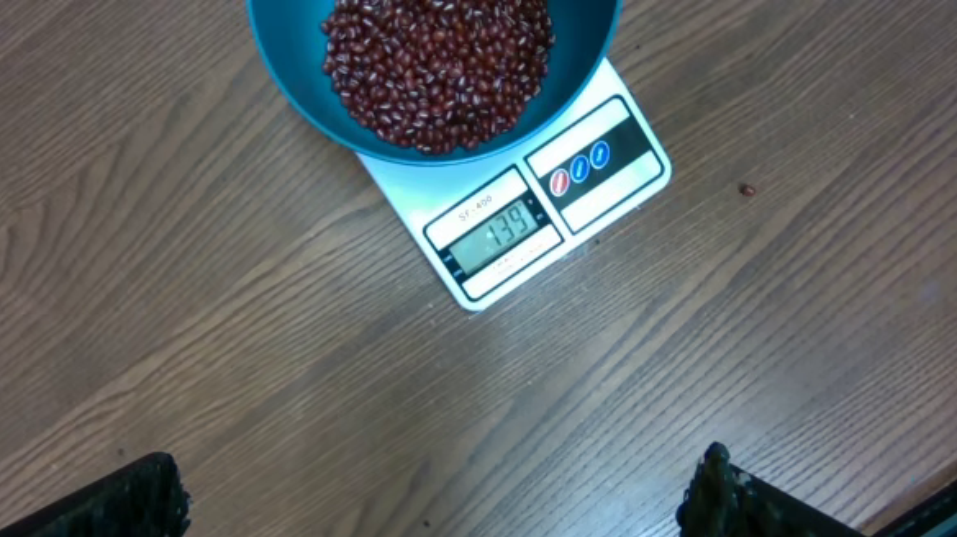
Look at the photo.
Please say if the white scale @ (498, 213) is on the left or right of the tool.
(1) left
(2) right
2
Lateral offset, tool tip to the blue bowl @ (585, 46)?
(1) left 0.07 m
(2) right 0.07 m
2
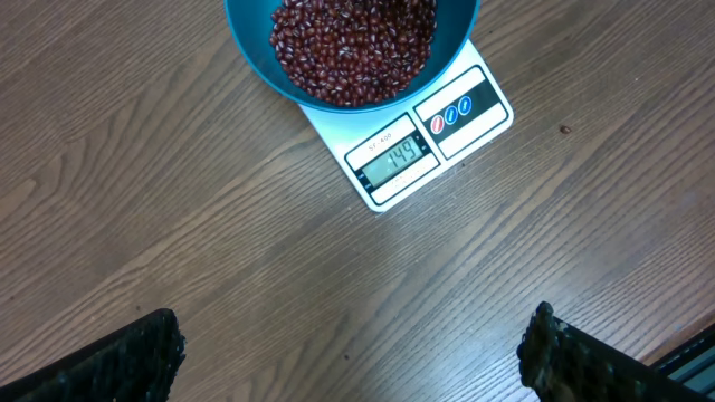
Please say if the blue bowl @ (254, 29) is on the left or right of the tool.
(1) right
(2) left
2
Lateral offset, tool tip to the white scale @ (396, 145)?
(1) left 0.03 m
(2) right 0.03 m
2
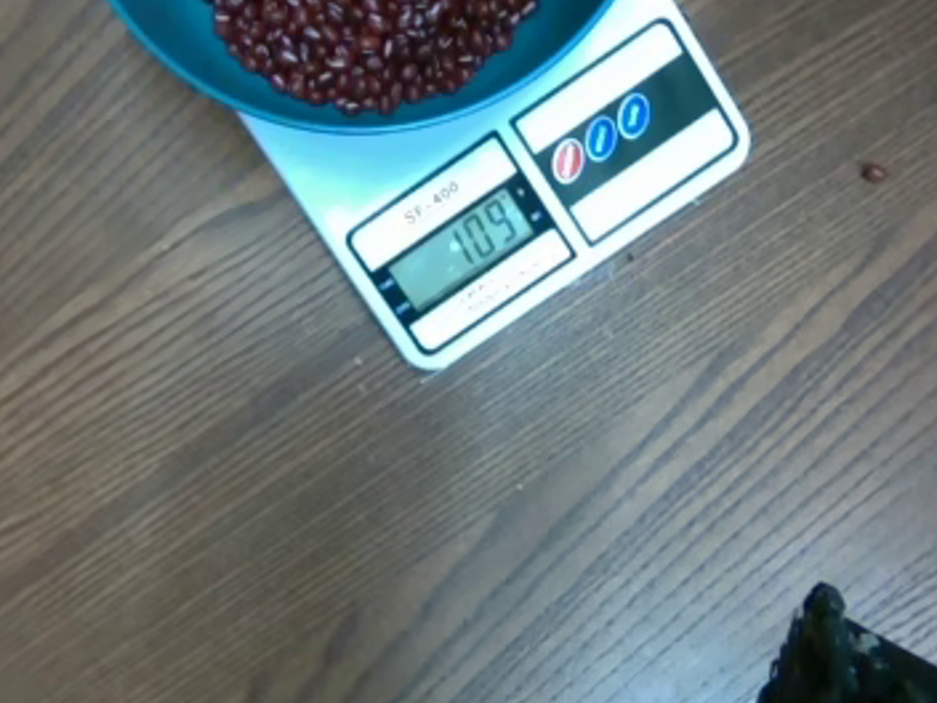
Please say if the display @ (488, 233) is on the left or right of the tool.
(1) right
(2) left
1
